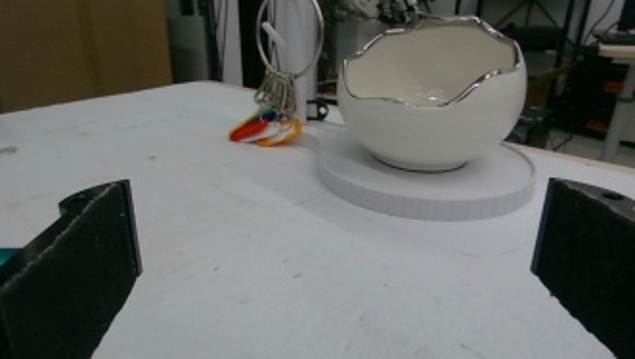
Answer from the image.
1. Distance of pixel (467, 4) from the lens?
approx. 112.6 inches
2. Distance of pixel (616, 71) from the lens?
approx. 86.6 inches
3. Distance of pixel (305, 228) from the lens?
approx. 10.3 inches
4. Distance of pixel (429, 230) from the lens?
approx. 10.3 inches
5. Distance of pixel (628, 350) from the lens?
approx. 2.8 inches
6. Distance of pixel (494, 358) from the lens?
approx. 6.6 inches
